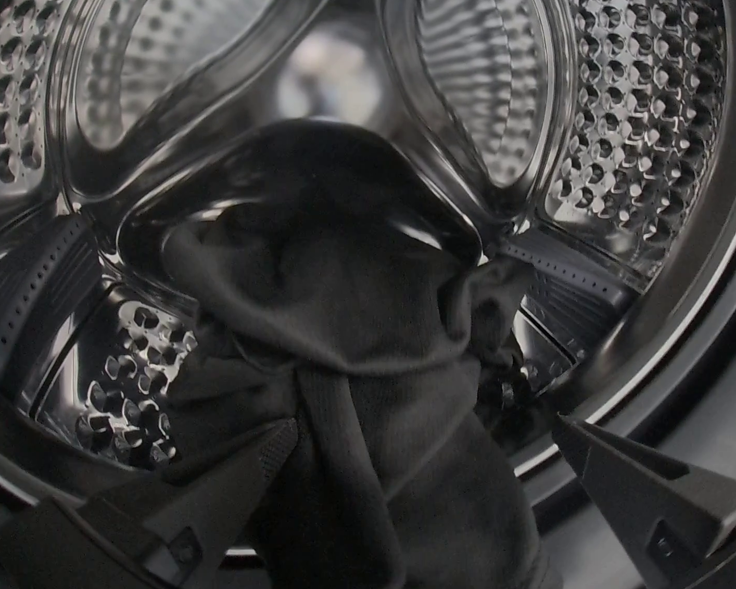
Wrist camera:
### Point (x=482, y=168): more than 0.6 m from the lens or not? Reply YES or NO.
NO.

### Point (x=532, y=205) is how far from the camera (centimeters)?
27.1

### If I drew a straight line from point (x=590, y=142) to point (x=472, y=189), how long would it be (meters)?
0.134

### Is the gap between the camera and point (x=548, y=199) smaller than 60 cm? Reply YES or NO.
YES.

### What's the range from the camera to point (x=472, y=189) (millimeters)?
242

